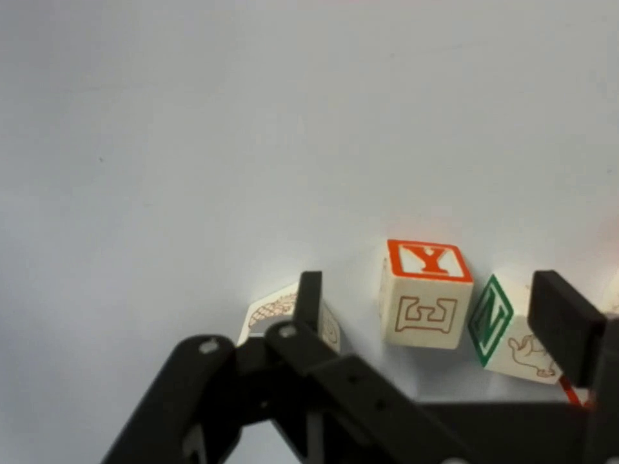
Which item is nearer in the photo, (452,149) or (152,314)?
(452,149)

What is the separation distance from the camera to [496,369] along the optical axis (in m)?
0.177

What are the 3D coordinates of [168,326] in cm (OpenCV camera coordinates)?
(-6.3, 4.3, 21.9)

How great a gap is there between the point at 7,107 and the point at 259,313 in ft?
0.391

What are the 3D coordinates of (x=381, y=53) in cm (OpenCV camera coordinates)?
(2.4, -6.0, 15.7)

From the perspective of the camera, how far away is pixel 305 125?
0.171m

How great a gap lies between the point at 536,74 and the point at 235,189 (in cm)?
11.5

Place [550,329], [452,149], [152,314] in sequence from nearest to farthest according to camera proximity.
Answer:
1. [550,329]
2. [452,149]
3. [152,314]

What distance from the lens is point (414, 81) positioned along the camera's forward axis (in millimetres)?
160

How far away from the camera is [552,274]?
0.488ft

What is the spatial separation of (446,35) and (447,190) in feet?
0.179

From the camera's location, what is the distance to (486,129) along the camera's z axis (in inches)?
6.51

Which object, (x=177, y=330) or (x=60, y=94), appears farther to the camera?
(x=177, y=330)

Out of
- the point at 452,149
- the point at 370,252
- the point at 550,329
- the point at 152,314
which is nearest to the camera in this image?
the point at 550,329

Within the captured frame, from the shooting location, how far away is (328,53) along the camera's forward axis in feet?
0.523

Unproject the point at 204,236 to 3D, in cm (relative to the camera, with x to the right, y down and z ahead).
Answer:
(-4.2, 0.2, 19.6)

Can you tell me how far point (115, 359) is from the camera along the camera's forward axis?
0.759 feet

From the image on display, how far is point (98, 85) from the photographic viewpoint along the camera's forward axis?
6.77 inches

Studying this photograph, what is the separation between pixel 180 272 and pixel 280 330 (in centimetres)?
9.8

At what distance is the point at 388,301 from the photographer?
0.542 ft

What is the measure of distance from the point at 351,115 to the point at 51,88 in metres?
0.106

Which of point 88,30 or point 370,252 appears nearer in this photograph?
point 88,30
